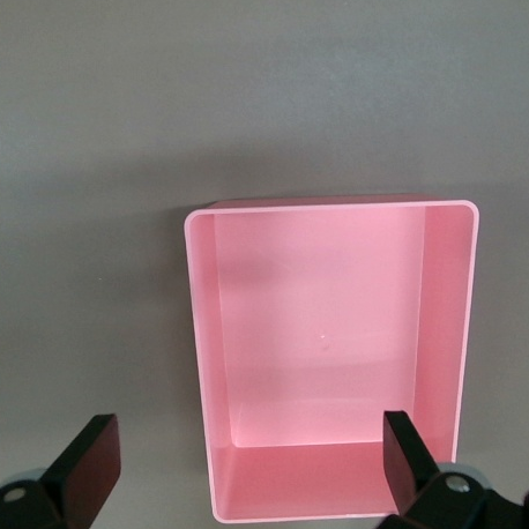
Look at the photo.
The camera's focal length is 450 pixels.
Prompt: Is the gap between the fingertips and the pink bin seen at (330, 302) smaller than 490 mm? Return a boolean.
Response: True

